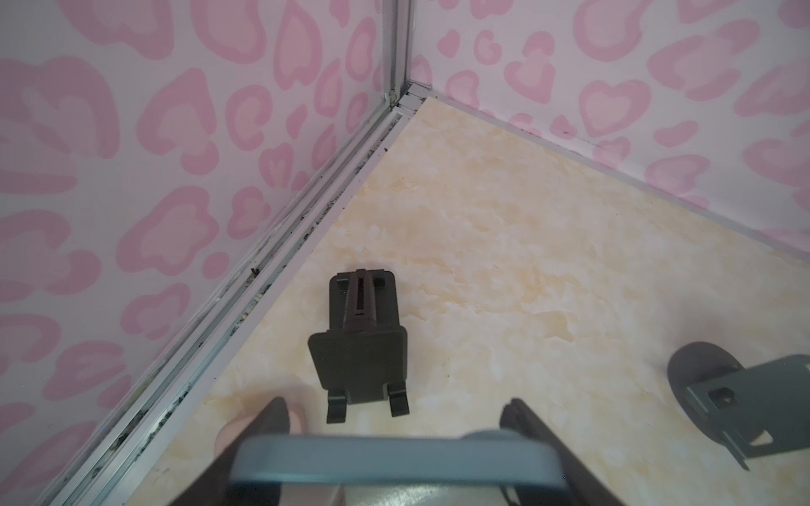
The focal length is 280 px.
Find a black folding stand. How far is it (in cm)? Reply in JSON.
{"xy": [359, 351], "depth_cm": 19.9}
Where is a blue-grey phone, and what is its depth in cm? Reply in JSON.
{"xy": [395, 460], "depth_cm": 5.8}
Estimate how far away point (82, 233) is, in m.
0.205
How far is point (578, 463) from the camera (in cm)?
6.6
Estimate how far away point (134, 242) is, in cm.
23.9
